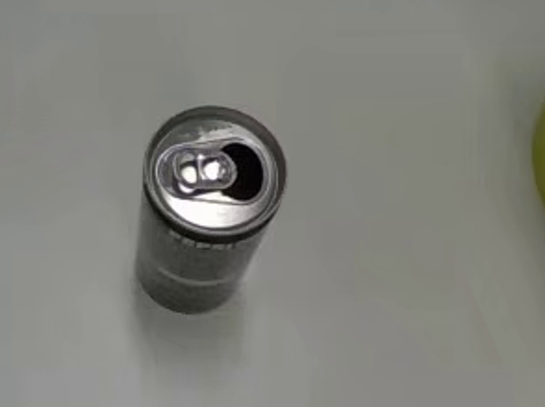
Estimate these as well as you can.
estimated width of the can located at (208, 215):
0.047 meters.
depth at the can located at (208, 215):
0.255 meters.
